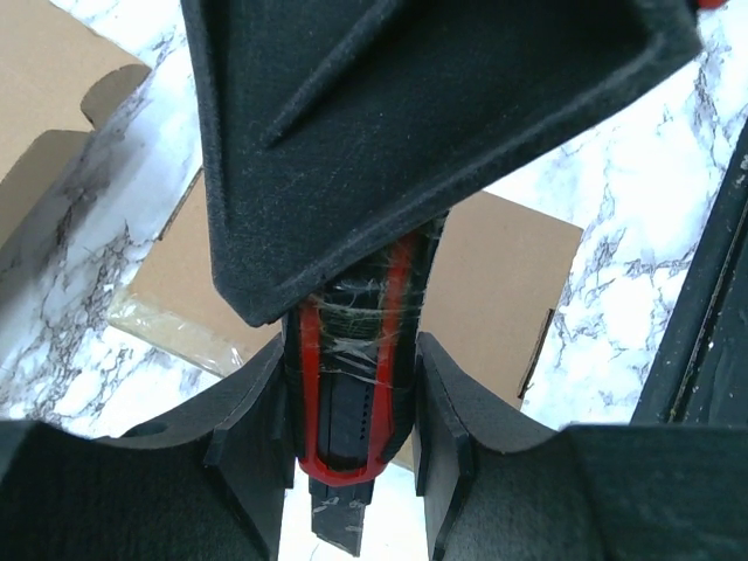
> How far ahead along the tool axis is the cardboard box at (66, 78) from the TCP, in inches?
9.2 in.
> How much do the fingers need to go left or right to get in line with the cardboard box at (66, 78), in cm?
Left: 21.1 cm.
